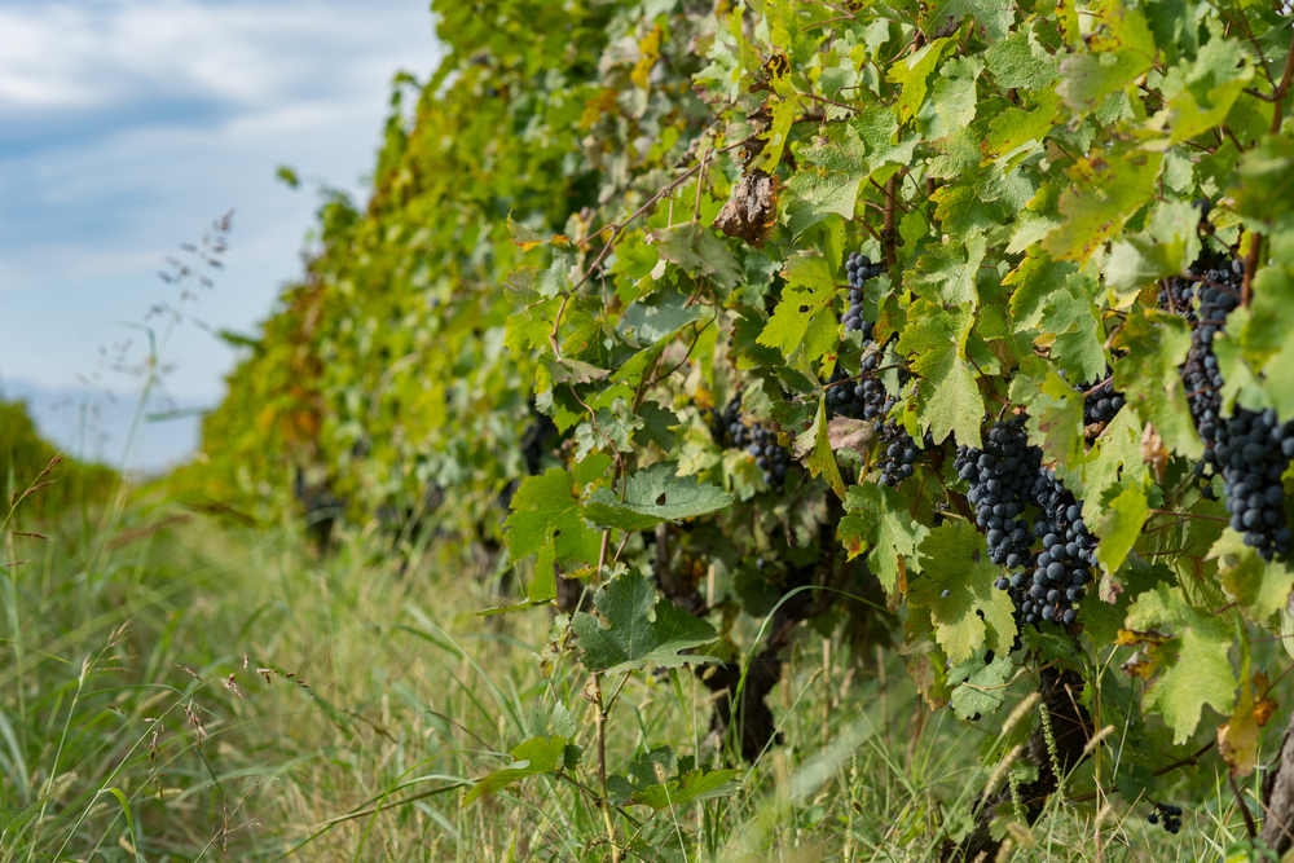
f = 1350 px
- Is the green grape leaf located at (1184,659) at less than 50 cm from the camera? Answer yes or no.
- No
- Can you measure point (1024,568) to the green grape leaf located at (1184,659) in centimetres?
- 21 cm
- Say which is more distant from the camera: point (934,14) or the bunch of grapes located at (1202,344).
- Point (934,14)
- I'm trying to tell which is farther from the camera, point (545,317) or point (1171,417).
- Point (545,317)
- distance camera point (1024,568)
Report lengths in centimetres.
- 135 cm
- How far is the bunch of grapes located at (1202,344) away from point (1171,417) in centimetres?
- 7 cm
